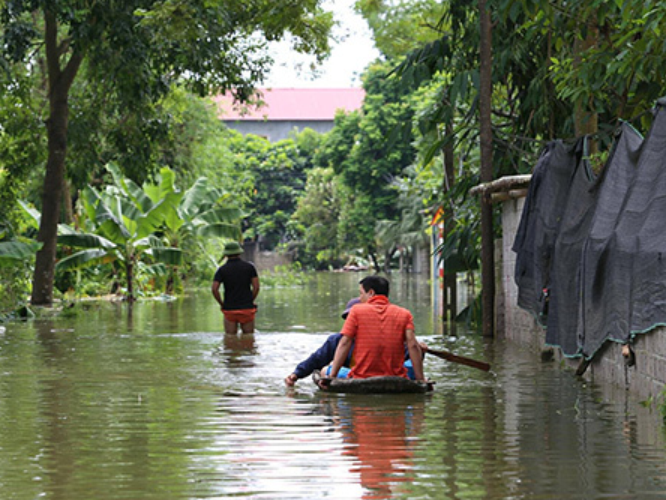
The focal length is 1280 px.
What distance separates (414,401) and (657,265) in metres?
2.88

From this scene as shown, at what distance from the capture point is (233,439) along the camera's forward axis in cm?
1008

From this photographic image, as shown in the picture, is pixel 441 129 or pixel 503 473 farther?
pixel 441 129

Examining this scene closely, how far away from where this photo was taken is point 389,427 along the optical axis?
35.4 feet

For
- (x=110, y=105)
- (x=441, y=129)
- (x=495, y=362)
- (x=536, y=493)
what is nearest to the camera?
(x=536, y=493)

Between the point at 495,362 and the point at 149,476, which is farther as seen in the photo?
the point at 495,362

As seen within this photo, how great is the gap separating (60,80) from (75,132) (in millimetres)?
2221

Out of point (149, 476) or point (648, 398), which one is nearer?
point (149, 476)

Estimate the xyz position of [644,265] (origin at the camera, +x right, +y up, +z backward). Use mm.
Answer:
(2779, -134, -11440)

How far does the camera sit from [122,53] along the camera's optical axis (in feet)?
86.0

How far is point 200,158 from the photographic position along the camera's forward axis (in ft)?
138

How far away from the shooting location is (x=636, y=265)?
38.4 feet

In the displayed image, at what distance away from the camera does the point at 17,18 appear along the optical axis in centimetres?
2654

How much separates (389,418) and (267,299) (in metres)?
30.5

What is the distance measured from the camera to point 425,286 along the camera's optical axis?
55.0m

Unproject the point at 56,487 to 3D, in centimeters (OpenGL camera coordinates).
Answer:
(-173, -148, -799)

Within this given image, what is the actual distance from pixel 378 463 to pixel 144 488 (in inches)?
69.6

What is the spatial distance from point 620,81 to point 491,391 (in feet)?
13.6

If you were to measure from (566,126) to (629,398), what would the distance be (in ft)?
29.1

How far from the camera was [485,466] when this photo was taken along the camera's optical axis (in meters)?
8.82

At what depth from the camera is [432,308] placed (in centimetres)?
3344

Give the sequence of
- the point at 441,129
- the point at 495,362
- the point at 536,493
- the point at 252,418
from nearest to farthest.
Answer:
1. the point at 536,493
2. the point at 252,418
3. the point at 495,362
4. the point at 441,129

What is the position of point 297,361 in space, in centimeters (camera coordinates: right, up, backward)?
(-47, -148, -1711)
